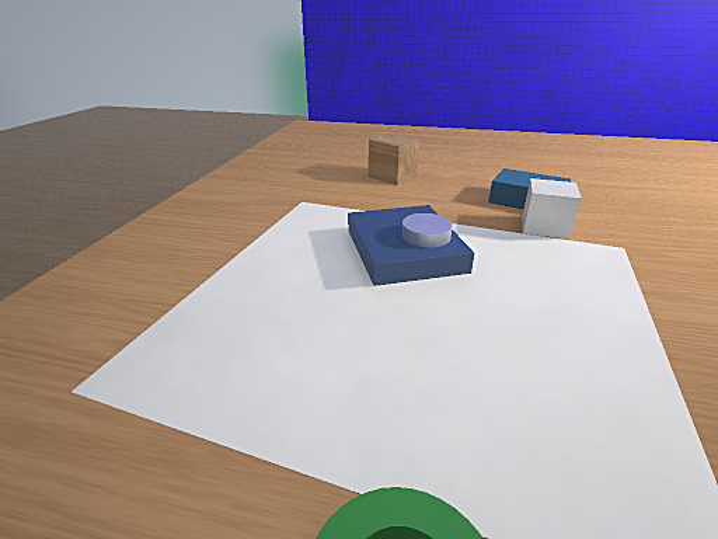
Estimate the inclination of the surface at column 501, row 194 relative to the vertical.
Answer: About 0 deg.
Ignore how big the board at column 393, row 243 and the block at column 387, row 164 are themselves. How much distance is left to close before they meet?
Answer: About 9.3 cm.
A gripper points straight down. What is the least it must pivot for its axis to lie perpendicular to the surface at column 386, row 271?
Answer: About 89 deg.
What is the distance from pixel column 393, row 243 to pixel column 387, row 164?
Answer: About 16.9 cm.
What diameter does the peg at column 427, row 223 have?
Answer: About 3.5 cm.
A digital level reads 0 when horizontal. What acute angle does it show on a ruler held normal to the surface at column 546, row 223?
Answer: About 0 deg.
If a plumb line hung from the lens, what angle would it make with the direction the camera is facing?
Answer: About 58 deg.
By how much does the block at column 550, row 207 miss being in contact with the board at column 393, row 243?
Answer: About 6.9 cm.
